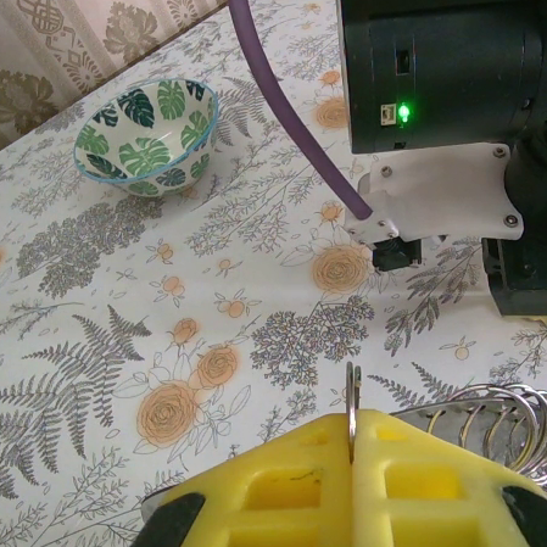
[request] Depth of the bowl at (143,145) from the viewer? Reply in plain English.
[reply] The camera's distance to the bowl comes out to 43.0 centimetres.
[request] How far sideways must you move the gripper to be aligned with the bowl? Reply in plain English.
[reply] Seen from the wrist camera, the bowl is offset from the fingertips by 18.6 centimetres to the left.
